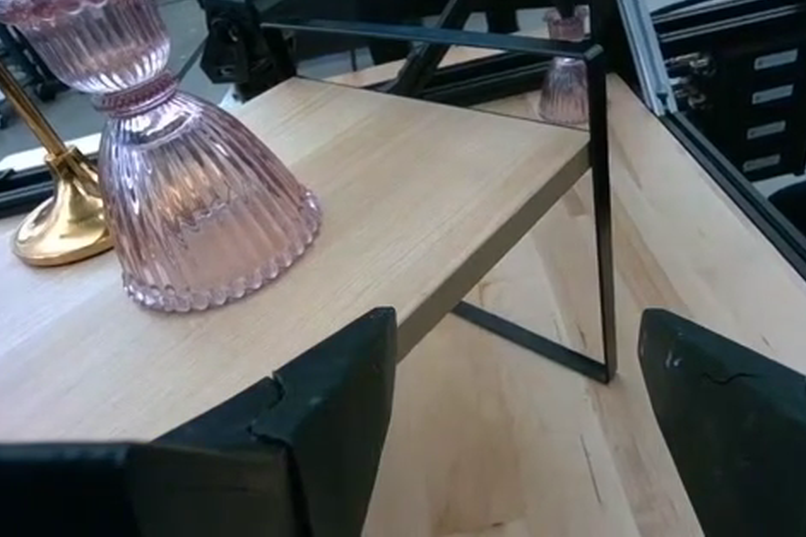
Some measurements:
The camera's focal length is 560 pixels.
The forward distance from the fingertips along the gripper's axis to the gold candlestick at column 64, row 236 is 0.10 meters.
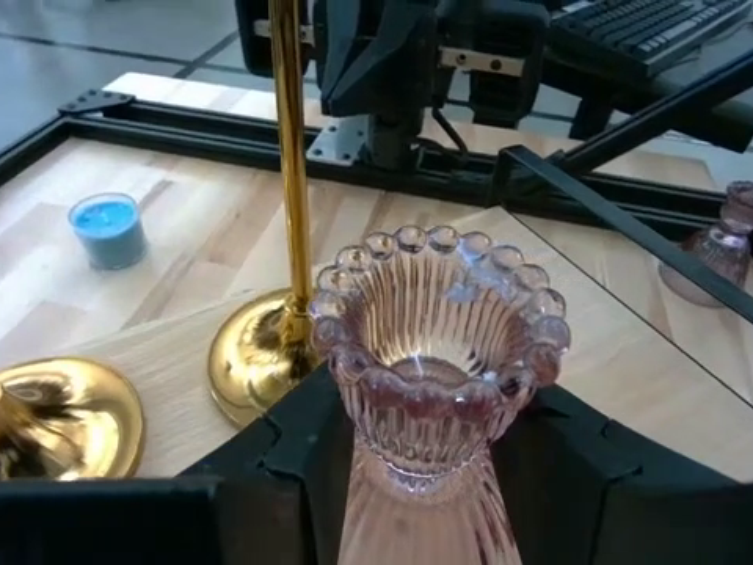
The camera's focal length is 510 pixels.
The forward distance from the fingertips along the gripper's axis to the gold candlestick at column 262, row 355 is 0.06 meters.
